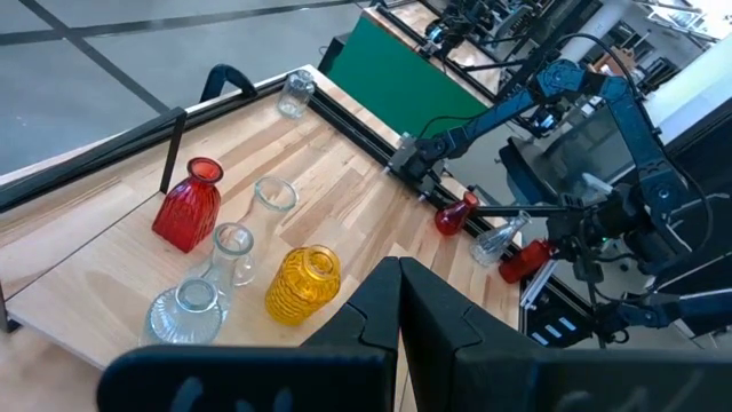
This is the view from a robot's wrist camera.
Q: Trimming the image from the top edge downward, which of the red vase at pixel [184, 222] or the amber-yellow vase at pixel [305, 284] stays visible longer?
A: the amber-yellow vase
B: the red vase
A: A
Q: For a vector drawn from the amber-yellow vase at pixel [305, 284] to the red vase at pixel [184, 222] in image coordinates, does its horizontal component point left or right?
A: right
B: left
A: B
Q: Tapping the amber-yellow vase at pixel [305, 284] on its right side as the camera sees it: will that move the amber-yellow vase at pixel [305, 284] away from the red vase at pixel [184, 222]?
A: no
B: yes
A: A
